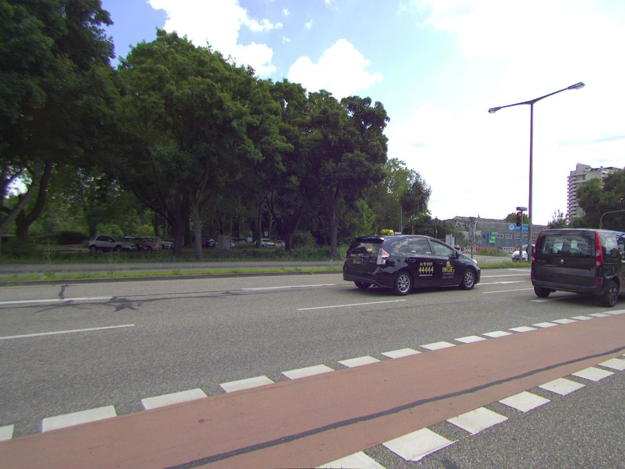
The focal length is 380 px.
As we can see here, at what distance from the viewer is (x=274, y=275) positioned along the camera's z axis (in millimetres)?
13456

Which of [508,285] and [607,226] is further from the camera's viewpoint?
[607,226]

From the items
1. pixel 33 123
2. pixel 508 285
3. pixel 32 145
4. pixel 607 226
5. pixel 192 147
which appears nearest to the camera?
pixel 508 285

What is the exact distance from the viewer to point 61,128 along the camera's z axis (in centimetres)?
1969

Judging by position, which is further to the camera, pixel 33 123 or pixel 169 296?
pixel 33 123

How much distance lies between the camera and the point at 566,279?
9.19 metres

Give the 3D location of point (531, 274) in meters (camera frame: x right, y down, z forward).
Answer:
(5.73, 1.02, 9.96)

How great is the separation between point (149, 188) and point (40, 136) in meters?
13.3

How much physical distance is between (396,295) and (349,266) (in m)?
1.47

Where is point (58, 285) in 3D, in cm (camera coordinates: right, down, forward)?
(-648, 125, 993)

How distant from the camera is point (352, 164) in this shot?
95.8 ft

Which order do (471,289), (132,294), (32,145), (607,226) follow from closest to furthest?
(132,294), (471,289), (32,145), (607,226)

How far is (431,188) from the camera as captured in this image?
3325cm

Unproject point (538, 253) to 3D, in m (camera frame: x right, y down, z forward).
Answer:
(5.81, 0.46, 9.78)

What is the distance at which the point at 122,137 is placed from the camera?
2296 centimetres

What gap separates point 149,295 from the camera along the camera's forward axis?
876cm

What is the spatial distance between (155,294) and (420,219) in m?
69.0

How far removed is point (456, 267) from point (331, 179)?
16265mm

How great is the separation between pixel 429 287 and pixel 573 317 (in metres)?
4.19

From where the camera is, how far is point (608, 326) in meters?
6.50

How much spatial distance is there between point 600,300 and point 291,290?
7.40 metres

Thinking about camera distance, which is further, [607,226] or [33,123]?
[607,226]

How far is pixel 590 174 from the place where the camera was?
5218 cm
